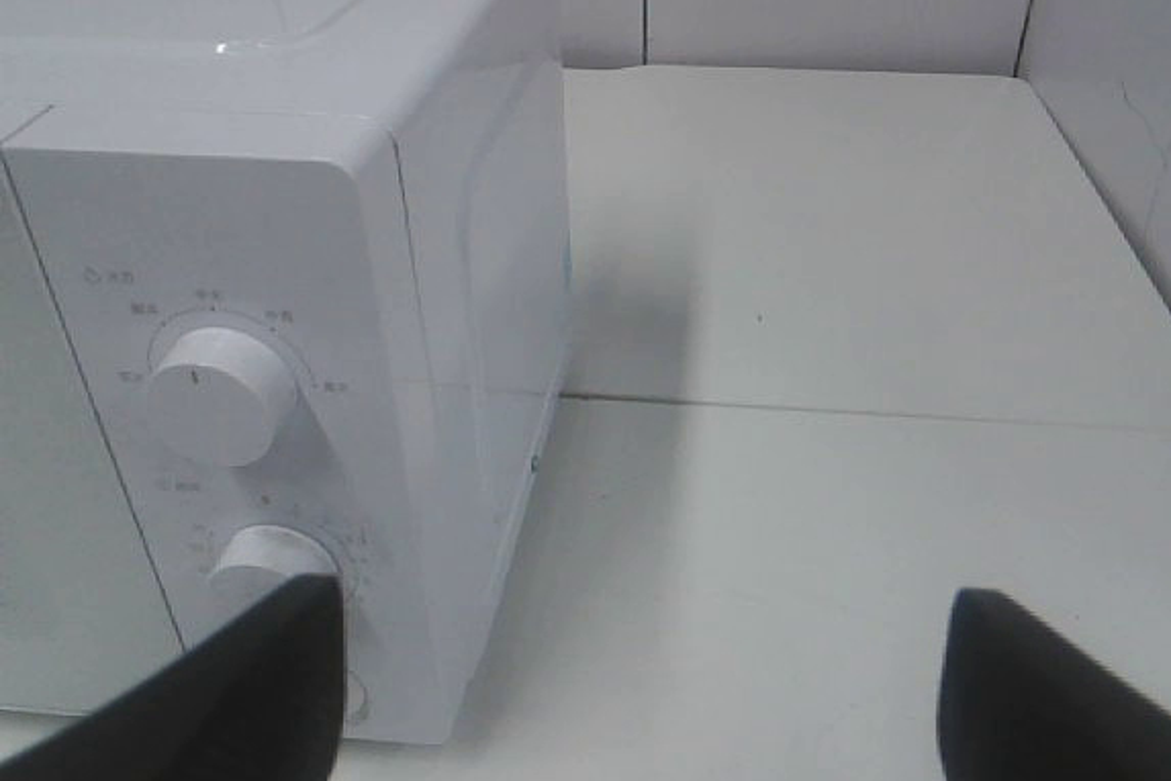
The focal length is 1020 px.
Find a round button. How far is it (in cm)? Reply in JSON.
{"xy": [219, 395], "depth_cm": 27.9}
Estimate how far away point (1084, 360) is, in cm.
61.7
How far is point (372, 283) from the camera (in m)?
0.275
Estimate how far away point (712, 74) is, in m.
1.023
